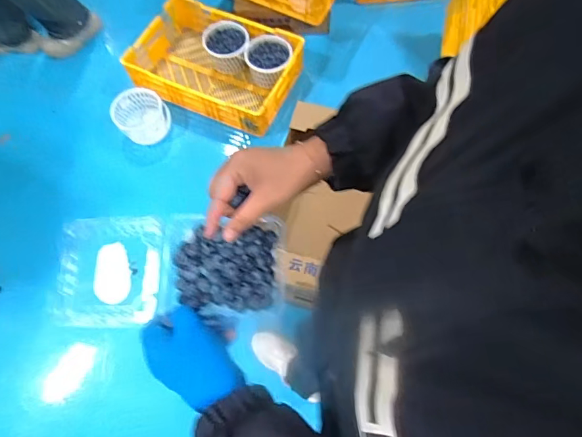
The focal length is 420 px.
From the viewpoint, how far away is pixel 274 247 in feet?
1.520

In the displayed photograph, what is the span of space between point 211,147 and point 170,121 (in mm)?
194

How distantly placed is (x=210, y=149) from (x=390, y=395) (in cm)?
166.4

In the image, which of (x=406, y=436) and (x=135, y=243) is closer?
(x=406, y=436)

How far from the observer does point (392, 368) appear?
0.205 metres

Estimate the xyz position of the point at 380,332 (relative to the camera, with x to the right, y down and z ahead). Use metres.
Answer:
(0.047, 0.060, 0.219)

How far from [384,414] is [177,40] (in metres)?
2.131

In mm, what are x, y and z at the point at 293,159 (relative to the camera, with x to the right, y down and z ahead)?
(3, -57, 409)

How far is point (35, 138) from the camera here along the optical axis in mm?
1762

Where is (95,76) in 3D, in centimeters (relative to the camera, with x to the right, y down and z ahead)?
(-88.5, -64.3, 192.4)

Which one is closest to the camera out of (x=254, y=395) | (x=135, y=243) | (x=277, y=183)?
(x=254, y=395)

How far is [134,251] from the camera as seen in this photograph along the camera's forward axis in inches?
18.63

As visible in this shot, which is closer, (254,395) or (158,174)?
(254,395)

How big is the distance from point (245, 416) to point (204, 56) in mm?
1859

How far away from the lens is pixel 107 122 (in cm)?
179.6

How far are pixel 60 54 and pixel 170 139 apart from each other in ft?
2.464

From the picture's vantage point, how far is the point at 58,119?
5.750ft

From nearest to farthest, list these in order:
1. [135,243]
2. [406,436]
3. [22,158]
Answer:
[406,436], [135,243], [22,158]

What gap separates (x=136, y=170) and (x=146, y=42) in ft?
2.188

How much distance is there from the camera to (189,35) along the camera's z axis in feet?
6.546

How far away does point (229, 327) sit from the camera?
0.420 m

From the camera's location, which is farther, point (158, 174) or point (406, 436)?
point (158, 174)

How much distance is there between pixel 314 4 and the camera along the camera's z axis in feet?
5.542
